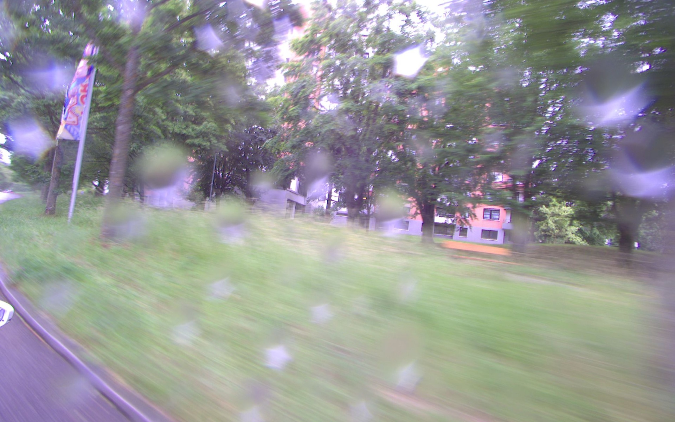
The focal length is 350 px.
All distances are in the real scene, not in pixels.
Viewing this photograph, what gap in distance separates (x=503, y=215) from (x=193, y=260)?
159 feet

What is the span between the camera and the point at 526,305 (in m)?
4.16

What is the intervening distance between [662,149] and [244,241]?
6849 mm

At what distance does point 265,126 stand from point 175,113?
9.01ft

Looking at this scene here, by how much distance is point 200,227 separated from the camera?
8501mm

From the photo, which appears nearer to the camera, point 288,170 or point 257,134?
point 288,170

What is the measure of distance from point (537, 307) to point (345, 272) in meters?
2.55

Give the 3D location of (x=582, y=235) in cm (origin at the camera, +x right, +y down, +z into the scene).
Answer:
(3261, 199, 4658)

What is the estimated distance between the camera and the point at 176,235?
775 centimetres

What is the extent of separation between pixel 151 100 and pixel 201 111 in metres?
1.43

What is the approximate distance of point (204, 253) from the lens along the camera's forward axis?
7.20 metres

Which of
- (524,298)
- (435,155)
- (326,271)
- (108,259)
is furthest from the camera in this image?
(435,155)

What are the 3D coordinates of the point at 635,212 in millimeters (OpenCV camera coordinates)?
(16691, -404, 19501)

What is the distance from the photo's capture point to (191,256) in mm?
7054

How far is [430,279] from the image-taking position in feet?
17.8

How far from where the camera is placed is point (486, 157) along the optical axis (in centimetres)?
1453

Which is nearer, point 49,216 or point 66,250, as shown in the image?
point 66,250

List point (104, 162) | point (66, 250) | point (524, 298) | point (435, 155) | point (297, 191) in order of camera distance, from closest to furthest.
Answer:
point (524, 298) → point (66, 250) → point (435, 155) → point (104, 162) → point (297, 191)

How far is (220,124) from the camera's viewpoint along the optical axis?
8.49 m

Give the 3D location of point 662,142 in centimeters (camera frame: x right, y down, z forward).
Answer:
(252, -59, 270)

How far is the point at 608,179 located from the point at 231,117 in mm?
15655

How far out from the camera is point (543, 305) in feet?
14.1

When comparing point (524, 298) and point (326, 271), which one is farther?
point (326, 271)
